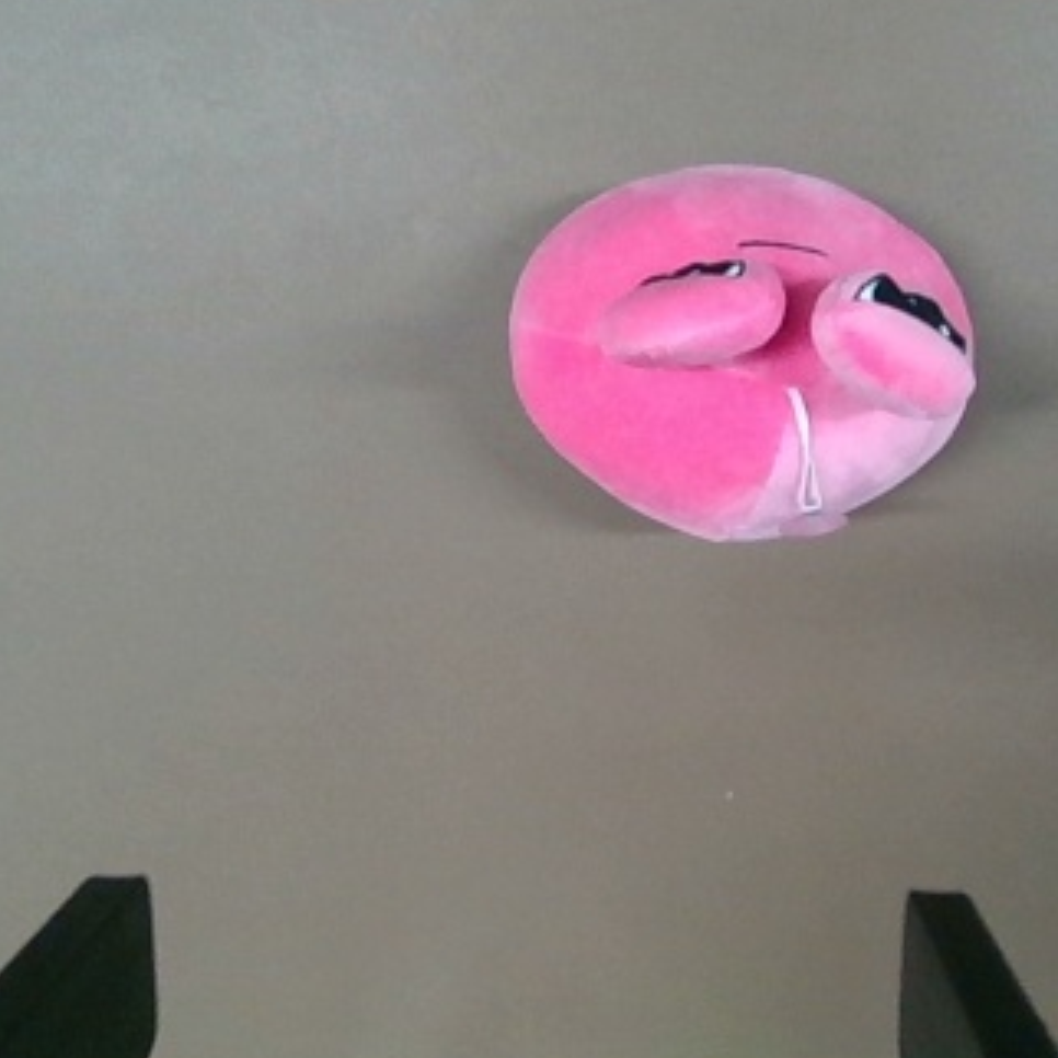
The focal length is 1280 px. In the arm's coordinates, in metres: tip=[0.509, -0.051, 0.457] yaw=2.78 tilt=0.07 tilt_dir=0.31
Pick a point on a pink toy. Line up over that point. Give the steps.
Pink toy: pixel (740, 346)
Going straight down, the gripper lands at: (637, 500)
Offset right in the picture ~ 0.040 m
Offset up in the picture ~ 0.075 m
Picture right, in the arm's axes = (cos(yaw), sin(yaw)) = (cos(2.78), sin(2.78)) = (-0.935, 0.354)
Picture up, in the arm's axes = (-sin(yaw), cos(yaw)) = (-0.354, -0.935)
Move = offset right * picture right + offset up * picture up = 0.040 * (-0.935, 0.354) + 0.075 * (-0.354, -0.935) = (-0.064, -0.056) m
Target = tip + move = (0.509, -0.051) + (-0.064, -0.056) = (0.445, -0.107) m
Length of the move = sqrt((-0.064)**2 + (-0.056)**2) = 0.085 m
Lined up already (within 0.02 m)? 0.085 >= 0.02, so no
